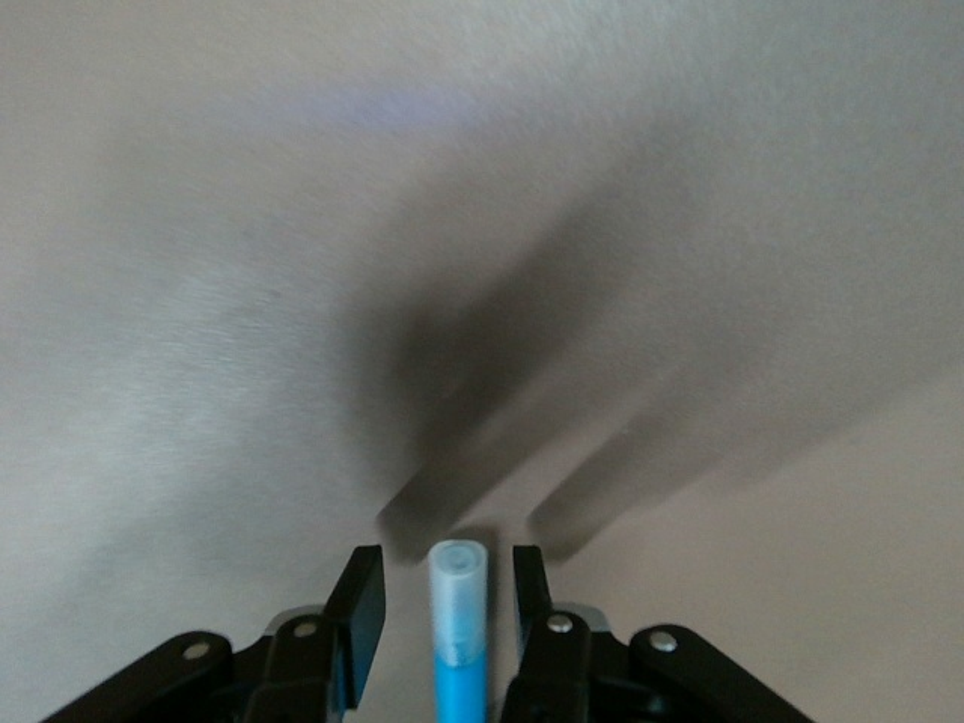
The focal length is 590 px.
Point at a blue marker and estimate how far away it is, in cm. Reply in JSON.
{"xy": [460, 634], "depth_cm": 15.5}
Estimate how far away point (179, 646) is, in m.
0.107
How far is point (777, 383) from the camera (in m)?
0.143
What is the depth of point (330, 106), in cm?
11.9
